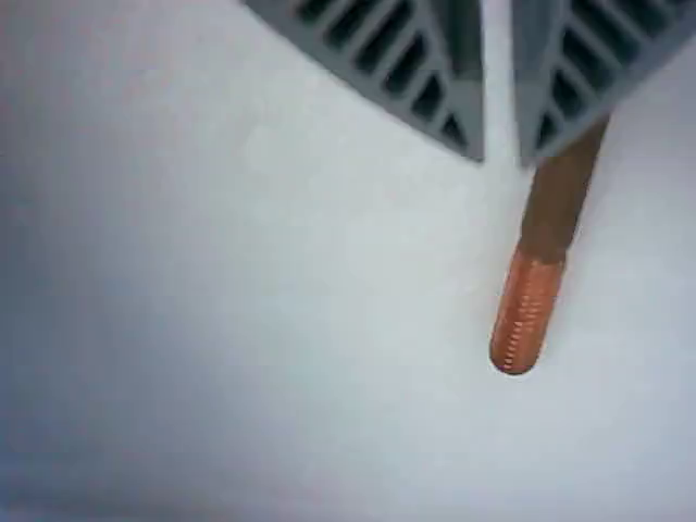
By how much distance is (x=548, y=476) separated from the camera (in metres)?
0.162

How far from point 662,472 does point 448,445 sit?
74 mm

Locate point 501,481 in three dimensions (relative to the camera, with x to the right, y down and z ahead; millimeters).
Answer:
(54, 73, 161)

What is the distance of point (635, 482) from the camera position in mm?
164

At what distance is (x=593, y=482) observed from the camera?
163mm

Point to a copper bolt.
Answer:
(534,283)

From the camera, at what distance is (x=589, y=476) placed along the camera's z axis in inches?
6.44

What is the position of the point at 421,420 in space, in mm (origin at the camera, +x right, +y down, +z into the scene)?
(29, 55, 166)

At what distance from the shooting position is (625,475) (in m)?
0.165

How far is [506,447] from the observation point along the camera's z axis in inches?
6.50

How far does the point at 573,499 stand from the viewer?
0.526 feet

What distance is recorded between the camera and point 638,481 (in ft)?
0.539
